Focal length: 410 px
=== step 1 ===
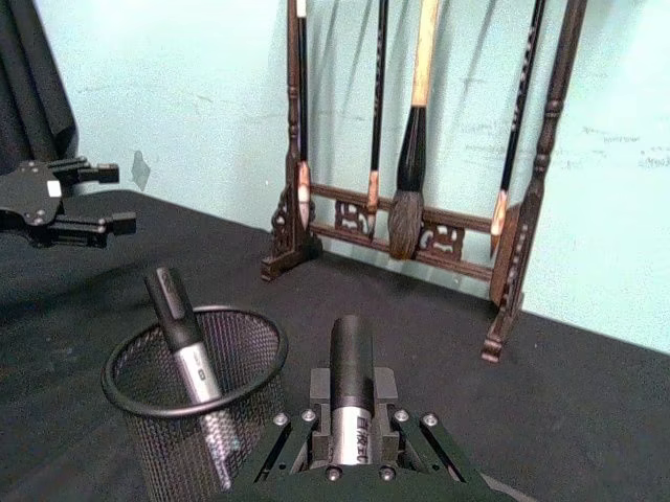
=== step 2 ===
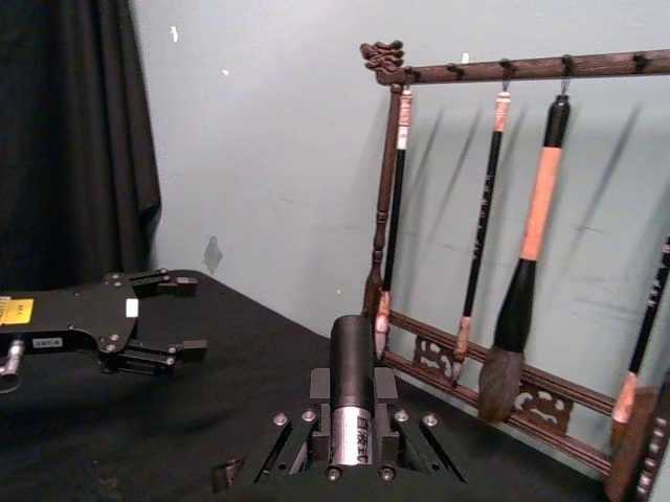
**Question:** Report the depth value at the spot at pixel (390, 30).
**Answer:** 0.448 meters.

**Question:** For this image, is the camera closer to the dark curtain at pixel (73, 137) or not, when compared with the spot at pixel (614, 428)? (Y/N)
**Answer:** N

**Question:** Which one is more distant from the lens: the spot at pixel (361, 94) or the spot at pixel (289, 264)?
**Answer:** the spot at pixel (289, 264)

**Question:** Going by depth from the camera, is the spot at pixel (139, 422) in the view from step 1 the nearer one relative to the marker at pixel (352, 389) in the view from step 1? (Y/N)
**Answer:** N

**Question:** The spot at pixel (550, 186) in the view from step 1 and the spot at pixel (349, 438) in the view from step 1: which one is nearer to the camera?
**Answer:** I'd say the spot at pixel (349, 438) in the view from step 1.

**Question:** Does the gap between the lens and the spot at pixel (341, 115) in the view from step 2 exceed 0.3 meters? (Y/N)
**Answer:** Y

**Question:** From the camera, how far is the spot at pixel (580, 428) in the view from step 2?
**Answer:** 0.353 meters, roughly.

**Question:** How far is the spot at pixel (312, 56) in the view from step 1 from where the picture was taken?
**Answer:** 0.471 meters.

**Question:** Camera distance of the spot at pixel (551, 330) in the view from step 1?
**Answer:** Its depth is about 0.389 meters.

